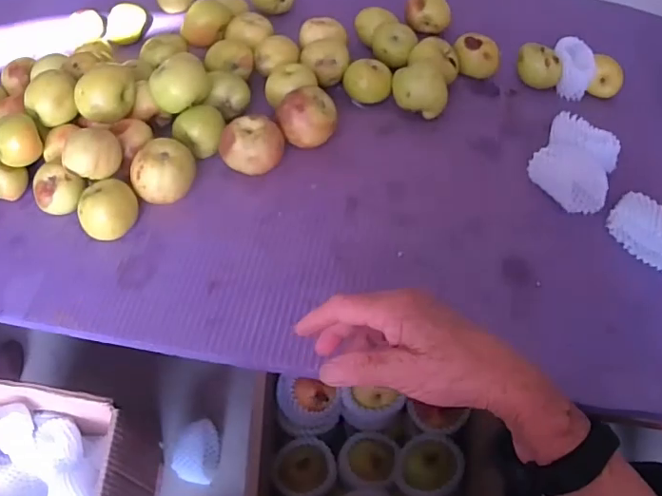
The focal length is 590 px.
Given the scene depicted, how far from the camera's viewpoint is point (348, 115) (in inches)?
27.23

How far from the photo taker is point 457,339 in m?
0.335

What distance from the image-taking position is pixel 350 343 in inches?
16.18

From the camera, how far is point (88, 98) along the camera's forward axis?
1.919 feet

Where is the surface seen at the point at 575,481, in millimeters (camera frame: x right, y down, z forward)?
(153, 135, 313)

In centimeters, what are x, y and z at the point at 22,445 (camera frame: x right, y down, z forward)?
(-41.4, 26.3, 67.7)

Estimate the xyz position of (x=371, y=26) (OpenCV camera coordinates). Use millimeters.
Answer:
(60, -300, 752)

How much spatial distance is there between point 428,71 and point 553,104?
0.195 metres

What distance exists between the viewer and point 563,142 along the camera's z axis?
61.2cm

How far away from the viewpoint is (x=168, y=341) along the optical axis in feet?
1.665

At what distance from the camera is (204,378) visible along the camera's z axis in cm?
94.0

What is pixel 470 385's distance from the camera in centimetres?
32.8

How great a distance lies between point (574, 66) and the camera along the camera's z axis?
0.714 metres
